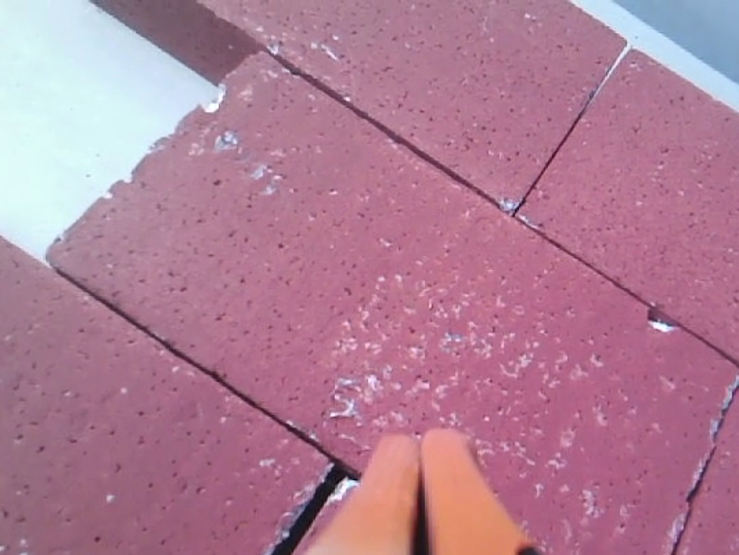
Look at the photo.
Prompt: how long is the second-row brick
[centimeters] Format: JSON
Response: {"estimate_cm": 23.2}

